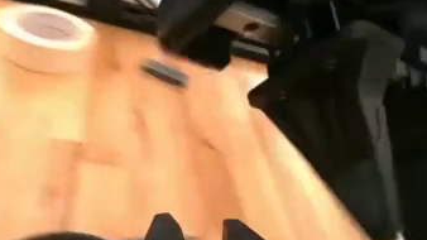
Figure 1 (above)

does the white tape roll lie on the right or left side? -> Left.
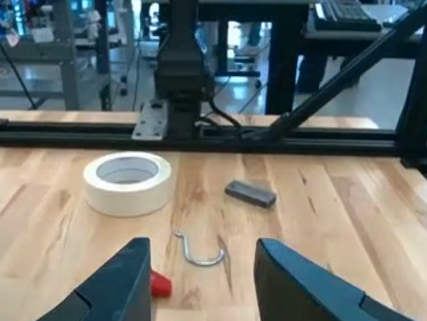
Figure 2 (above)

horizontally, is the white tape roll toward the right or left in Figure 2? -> Left.
